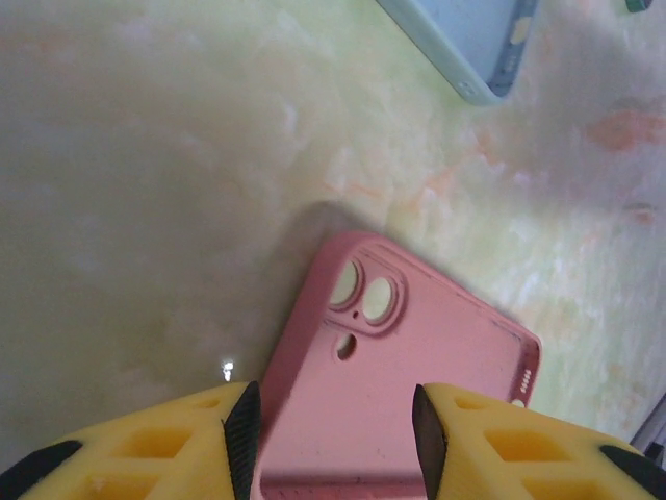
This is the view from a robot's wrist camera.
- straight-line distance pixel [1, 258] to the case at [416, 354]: 5 in
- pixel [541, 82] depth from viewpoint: 7 in
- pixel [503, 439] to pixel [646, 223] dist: 14 in
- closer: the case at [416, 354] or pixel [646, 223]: the case at [416, 354]
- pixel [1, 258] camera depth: 3 in
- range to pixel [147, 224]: 3 in
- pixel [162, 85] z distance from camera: 3 in
